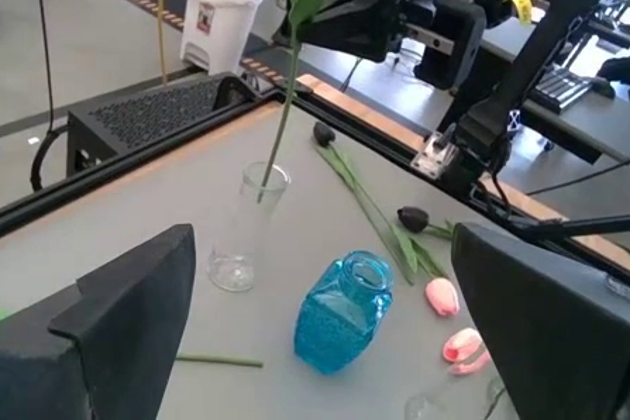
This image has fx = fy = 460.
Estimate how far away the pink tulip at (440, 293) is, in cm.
53.3
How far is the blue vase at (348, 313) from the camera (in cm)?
38.7
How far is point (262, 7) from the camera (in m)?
3.784
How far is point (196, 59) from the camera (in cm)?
271.9
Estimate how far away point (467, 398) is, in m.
0.475
